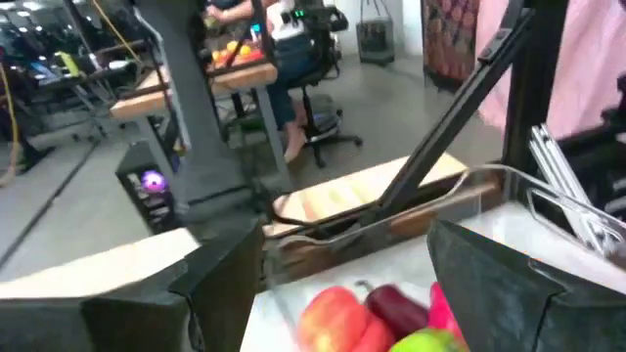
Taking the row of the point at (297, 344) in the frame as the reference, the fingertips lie above it.
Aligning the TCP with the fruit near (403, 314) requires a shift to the right.
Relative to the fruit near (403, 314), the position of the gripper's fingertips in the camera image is higher.
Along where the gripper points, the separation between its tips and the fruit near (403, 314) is 0.08 meters.
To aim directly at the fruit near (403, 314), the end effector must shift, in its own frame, down.
